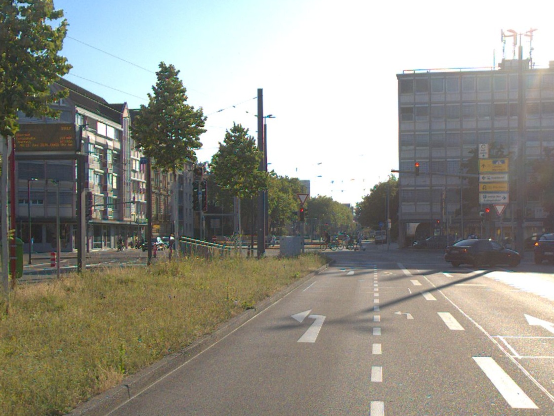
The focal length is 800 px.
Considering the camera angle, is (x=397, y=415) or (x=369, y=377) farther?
(x=369, y=377)

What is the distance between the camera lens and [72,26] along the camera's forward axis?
12.4 metres

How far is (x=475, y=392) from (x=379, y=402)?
1.16 meters

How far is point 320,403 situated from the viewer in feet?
23.8

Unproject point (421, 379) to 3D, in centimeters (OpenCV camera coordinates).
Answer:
(155, 175, 845)

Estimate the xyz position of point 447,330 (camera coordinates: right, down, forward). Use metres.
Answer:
(2.80, 1.91, 12.90)

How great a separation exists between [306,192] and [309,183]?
2.16 ft

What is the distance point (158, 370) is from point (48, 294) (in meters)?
6.44

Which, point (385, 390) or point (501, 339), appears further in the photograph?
point (501, 339)

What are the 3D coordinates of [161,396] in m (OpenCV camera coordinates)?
(-1.09, 1.71, 7.63)

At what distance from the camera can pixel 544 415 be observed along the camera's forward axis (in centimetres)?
678

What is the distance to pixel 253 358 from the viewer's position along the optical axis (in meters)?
9.85

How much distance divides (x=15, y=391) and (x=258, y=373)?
9.33 ft

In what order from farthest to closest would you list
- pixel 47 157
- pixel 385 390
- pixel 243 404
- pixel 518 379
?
pixel 47 157
pixel 518 379
pixel 385 390
pixel 243 404

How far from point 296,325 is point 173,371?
4.93 meters

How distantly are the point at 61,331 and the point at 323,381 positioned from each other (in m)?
4.20

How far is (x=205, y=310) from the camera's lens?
1367 cm

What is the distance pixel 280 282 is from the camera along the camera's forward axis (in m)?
22.8

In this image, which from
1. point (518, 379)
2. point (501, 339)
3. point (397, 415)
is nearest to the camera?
point (397, 415)

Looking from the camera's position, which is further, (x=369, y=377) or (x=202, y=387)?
(x=369, y=377)

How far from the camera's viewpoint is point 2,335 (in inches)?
393

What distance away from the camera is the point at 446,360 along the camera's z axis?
972 cm

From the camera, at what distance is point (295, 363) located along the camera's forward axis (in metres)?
9.42
